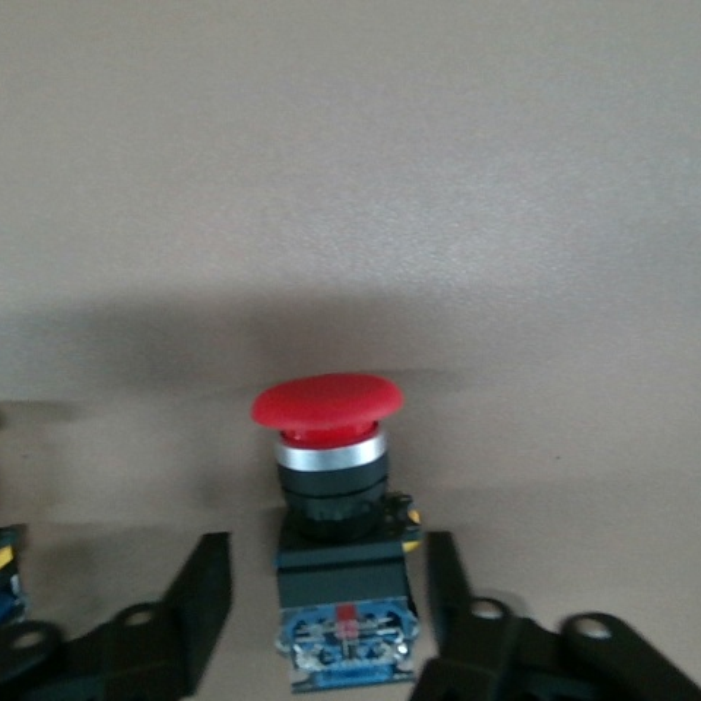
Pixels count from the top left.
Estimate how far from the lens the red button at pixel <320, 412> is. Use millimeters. Roughly 139 millimeters.
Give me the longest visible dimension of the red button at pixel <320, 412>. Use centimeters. Roughly 3.6 centimeters.
